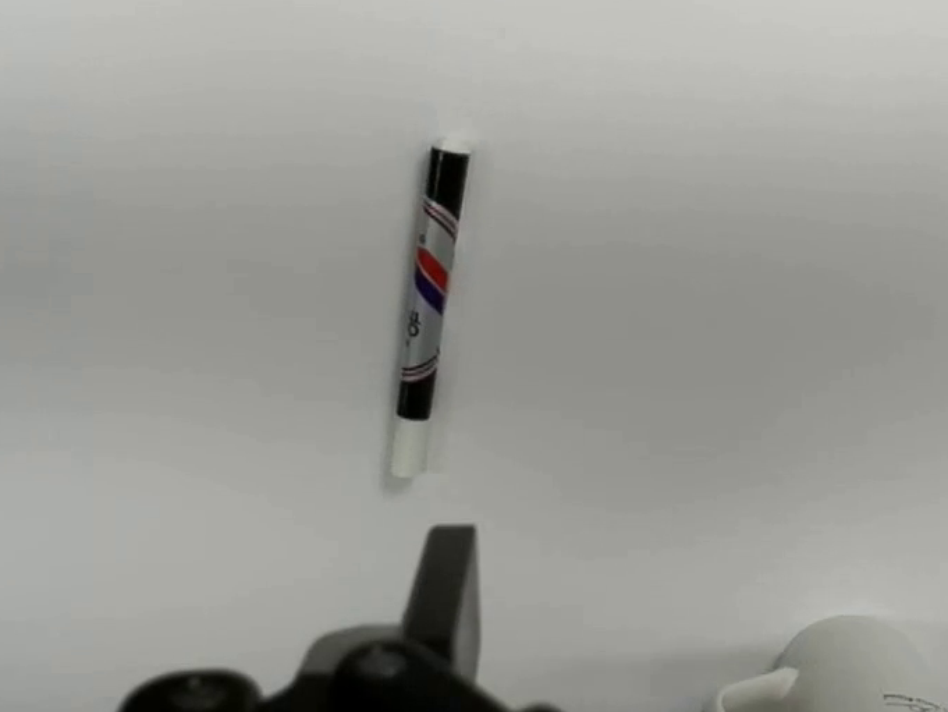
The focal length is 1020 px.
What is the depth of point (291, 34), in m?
0.407
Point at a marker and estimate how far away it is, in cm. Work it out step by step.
Location: (446, 170)
Opposite edges: (402, 476), (450, 140)
Apparent size = √((450 − 402)² + (476 − 140)²) = 339 px
Actual size ≈ 14.8 cm
Depth = focal length × actual size / apparent size = 1020 × 14.8 / 339 = 44.5 cm
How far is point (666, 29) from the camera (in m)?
0.395
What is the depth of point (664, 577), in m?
0.470
